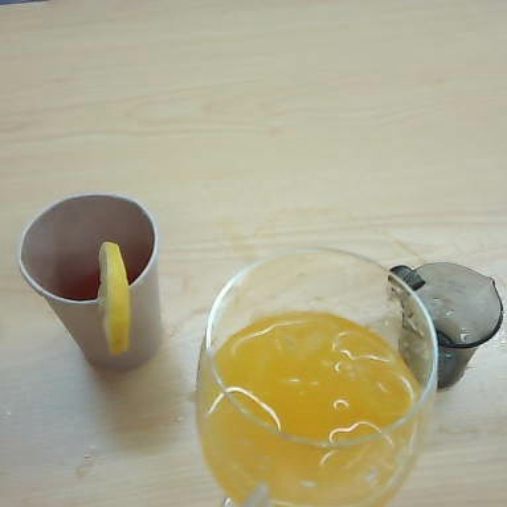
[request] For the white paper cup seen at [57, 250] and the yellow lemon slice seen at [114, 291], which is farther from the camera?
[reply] white paper cup
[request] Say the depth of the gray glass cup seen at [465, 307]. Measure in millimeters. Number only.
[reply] 344
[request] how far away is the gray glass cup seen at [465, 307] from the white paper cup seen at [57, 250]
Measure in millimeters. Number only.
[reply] 235
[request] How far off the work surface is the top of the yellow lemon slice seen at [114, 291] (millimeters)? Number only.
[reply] 119
